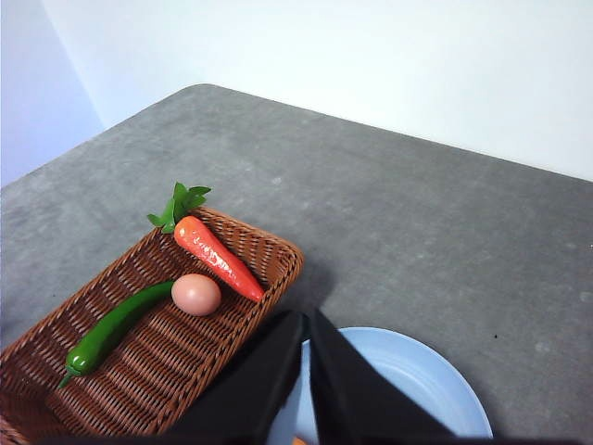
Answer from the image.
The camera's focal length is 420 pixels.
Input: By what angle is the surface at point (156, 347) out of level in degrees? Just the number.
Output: 1
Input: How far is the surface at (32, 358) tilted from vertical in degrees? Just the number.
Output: 13
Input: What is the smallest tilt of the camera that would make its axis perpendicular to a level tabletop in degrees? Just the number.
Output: 49
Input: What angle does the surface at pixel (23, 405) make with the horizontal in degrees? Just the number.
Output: 71
